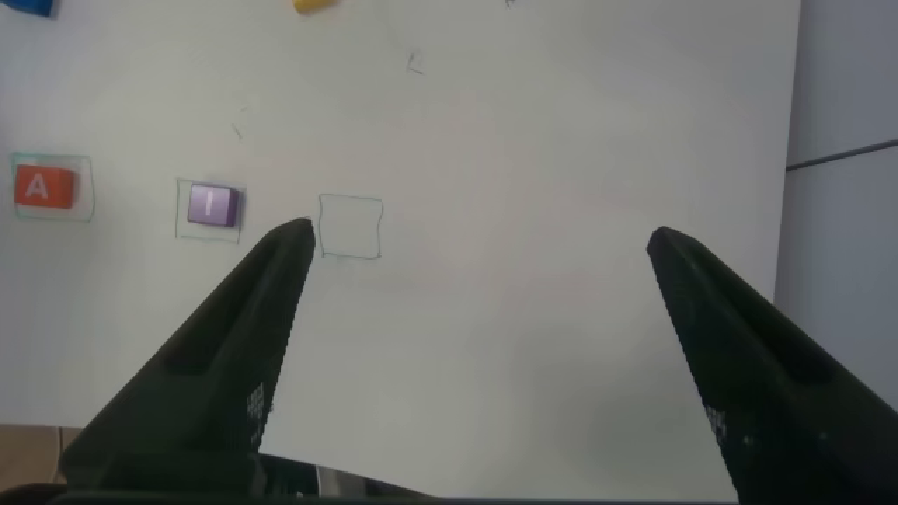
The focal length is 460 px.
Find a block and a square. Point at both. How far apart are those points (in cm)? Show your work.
Block: pixel (45, 183), depth ≈ 33.1 cm
Square: pixel (351, 216), depth ≈ 36.1 cm
Offset across the image ≈ 22.1 cm
Depth offset = 36.1 - 33.1 = 3.0 cm
Straight-line distance = √(offset across the image² + depth offset²) = √(22.1² + 3.0²) = 22.3 cm
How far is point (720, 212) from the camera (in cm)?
37.9
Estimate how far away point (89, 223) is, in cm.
34.8
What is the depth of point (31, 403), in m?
0.348
